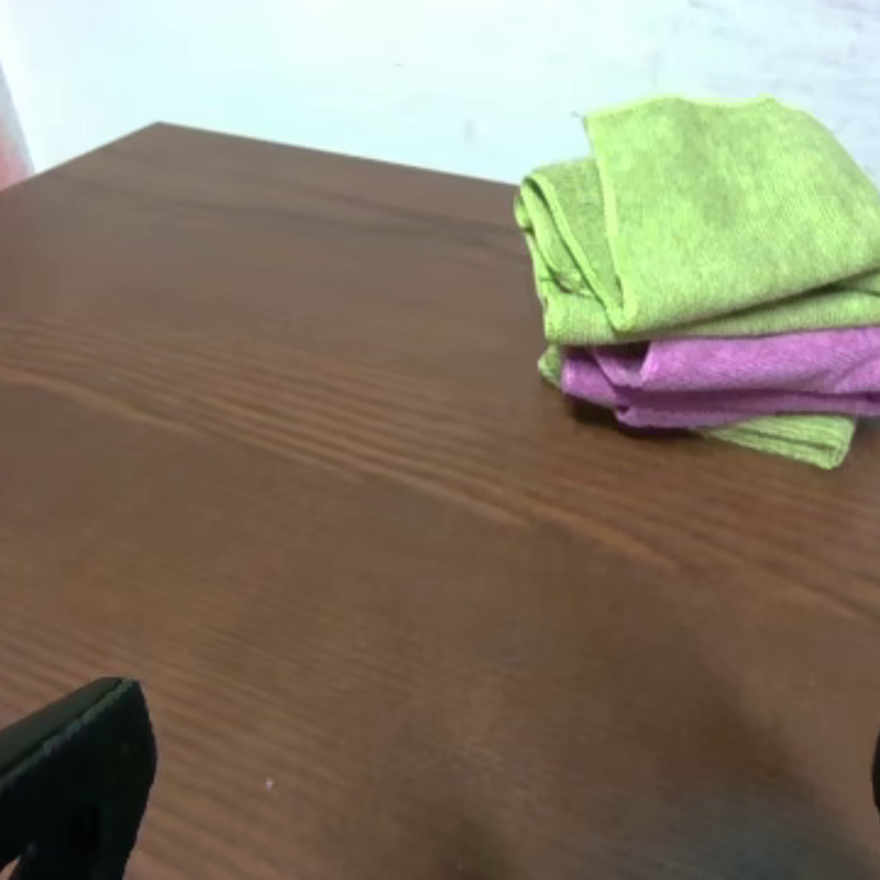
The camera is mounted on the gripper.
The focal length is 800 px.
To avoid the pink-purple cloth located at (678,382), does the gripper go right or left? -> left
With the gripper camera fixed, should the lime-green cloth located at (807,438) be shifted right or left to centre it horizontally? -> left
